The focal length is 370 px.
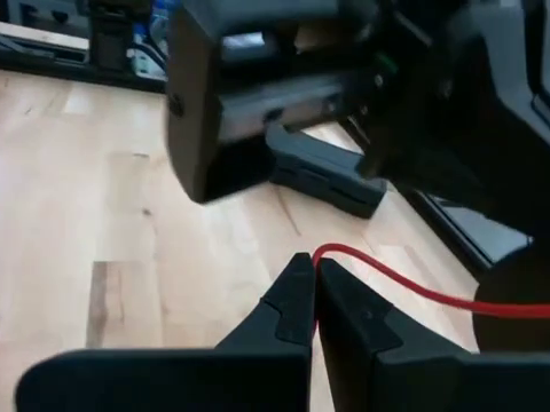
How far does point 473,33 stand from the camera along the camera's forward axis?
0.088 metres

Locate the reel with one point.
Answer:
[508, 332]

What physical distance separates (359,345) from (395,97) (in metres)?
0.071

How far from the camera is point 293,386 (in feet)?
0.116

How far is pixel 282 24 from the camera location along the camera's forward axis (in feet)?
0.234

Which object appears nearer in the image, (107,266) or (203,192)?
(203,192)

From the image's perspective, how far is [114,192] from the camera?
0.334m

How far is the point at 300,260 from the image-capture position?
0.101 m

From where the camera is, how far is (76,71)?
0.482m

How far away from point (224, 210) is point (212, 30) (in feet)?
0.980

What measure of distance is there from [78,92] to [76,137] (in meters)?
0.114

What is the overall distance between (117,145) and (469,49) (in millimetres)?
374

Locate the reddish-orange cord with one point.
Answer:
(343, 248)

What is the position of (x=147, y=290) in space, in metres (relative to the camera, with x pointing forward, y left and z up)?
(0.261, 0.090, -0.059)

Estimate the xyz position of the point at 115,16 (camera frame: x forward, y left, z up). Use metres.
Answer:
(0.466, 0.201, 0.238)

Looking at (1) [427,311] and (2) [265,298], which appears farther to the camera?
(1) [427,311]

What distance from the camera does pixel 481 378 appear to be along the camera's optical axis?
1.38 inches

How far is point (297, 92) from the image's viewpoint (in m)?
0.092

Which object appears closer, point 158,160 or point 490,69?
point 490,69
